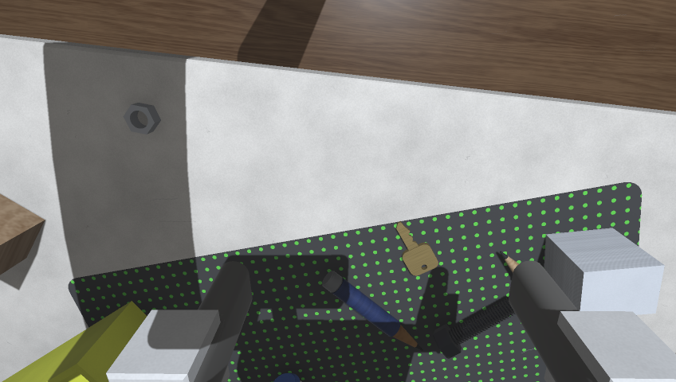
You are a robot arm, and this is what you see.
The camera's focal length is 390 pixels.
1. I want to know how far the bolt at pixel (469, 329) is from the camera. Report lengths in metres. A rough figure will do. Answer in a sentence.
The bolt at pixel (469, 329) sits about 0.26 m away.
2. I'd like to know the distance between the bolt at pixel (469, 329) and the nut at pixel (135, 121). Report lengths in metres. A rough figure will do. Tell me briefly.
Around 0.25 m, point to point.
3. How far is point (60, 208) from the marker at pixel (367, 308) in metres? A rough figure will do. Tell me briefly.
Just about 0.22 m.
4. In this image, is the key at pixel (416, 253) over 0.1 m away from the camera?
Yes.
5. Who is nearer to the camera, the marker at pixel (367, 308) or the block at pixel (603, 271)? Answer in a sentence.
The block is the nearer one.
6. Need to know if the nut at pixel (135, 121) is further from the camera than point (474, 73).
No.
7. Which one's further back, point (369, 290) or point (483, 112)? Answer in a sentence.
The farther one is point (369, 290).
